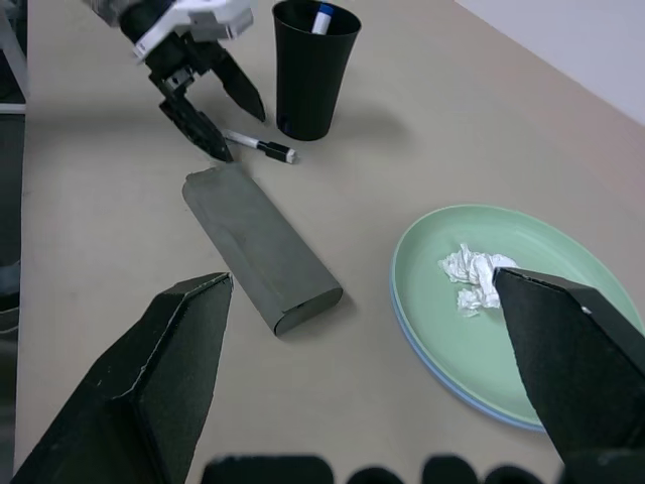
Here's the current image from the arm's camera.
Query: Quick one: the blue plate seen at (x=443, y=378) nearer the lens than the black-capped marker seen at (x=264, y=146)?
Result: Yes
Query: Quick one: the blue-capped marker seen at (x=323, y=18) nearer the lens than the spot at (x=601, y=46)?
Result: Yes
Query: Quick one: the spot at (x=154, y=426) nearer the lens than the spot at (x=569, y=139)?
Result: Yes
Query: Quick one: the spot at (x=170, y=19) nearer the lens than the spot at (x=487, y=62)?
Result: Yes
Query: Quick one: the spot at (x=563, y=135) nearer the lens than the spot at (x=223, y=74)?
Result: No
